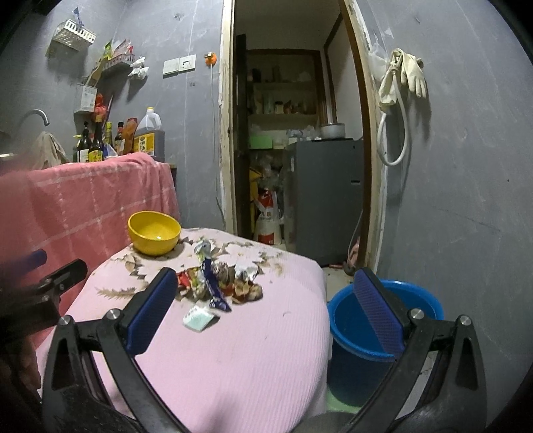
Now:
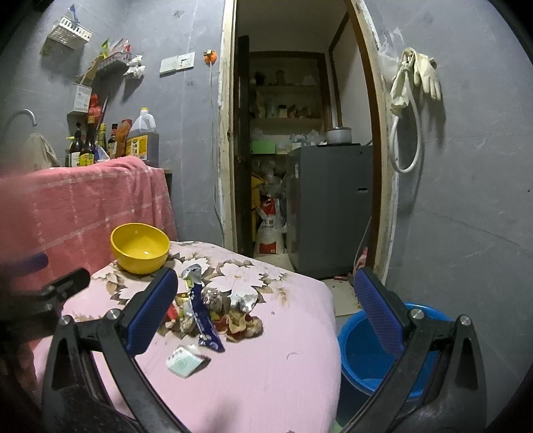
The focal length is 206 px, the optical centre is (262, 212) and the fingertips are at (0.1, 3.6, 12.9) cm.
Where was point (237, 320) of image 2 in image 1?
[241, 286]
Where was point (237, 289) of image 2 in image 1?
[240, 264]
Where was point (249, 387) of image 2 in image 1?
[252, 338]
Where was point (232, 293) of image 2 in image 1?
[236, 267]
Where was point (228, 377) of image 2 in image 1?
[234, 332]
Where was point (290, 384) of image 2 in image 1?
[286, 335]
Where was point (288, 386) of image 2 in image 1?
[284, 337]
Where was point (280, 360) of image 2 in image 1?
[277, 317]
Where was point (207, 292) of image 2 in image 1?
[216, 263]
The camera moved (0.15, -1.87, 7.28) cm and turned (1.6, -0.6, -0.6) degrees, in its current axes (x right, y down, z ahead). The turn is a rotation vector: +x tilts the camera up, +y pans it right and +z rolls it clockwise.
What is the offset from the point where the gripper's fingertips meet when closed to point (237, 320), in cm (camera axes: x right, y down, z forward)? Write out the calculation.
Match in image 1: (241, 286)
Lens distortion: too large to triangulate
Depth by eye: about 28.2 cm
Right of the camera: about -3.8 cm
Down from the camera: about 16.7 cm
From the fingertips = (right, down, depth) - fingertips = (-3.8, 16.7, 28.2) - (0.1, 3.6, 12.9) = (-3.9, 13.1, 15.3) cm
If I closed now, would that point be between the fingertips? no
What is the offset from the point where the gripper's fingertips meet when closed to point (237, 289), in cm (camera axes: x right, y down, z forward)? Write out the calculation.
Match in image 1: (240, 264)
Lens distortion: too large to triangulate
Depth by eye: about 36.5 cm
Right of the camera: about -4.9 cm
Down from the camera: about 14.7 cm
From the fingertips = (right, down, depth) - fingertips = (-4.9, 14.7, 36.5) - (0.1, 3.6, 12.9) = (-5.0, 11.1, 23.6) cm
If I closed now, would that point be between the fingertips? no
